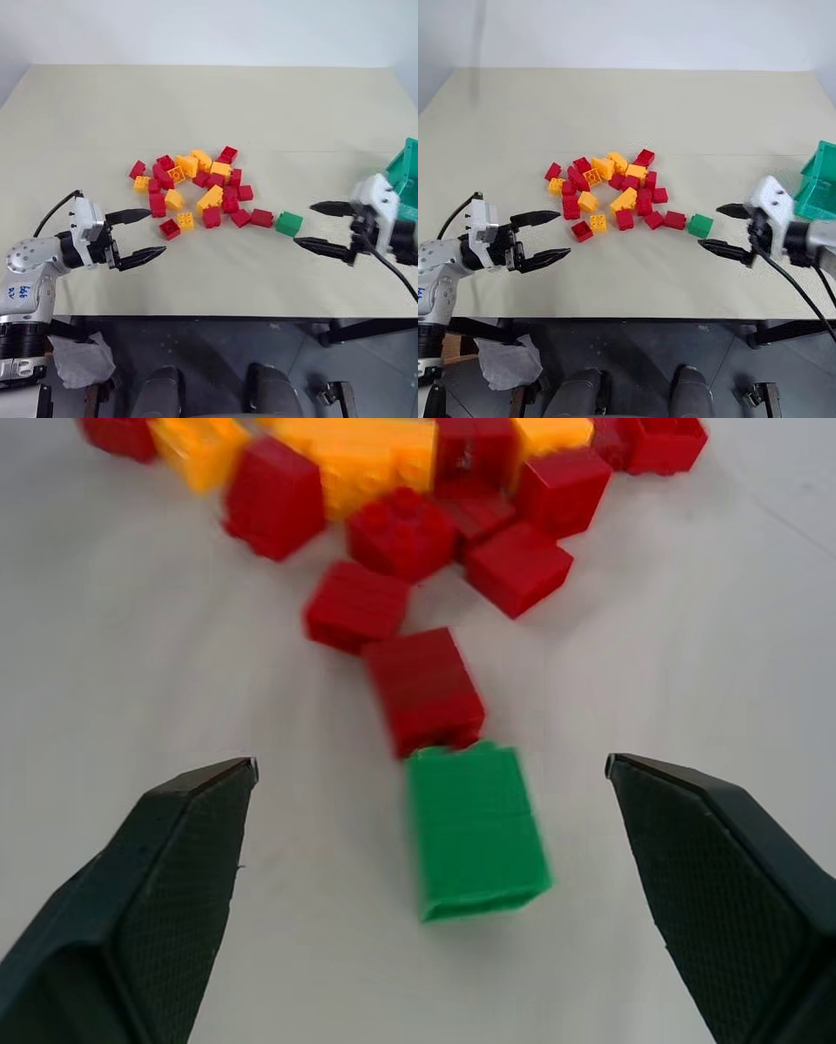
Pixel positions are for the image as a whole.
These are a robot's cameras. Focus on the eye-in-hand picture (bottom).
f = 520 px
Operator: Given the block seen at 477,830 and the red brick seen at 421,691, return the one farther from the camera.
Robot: red brick
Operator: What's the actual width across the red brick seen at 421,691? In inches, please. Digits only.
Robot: 1.2
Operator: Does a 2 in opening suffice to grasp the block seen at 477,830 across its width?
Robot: Yes.
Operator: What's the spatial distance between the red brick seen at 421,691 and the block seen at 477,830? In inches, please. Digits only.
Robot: 2.1
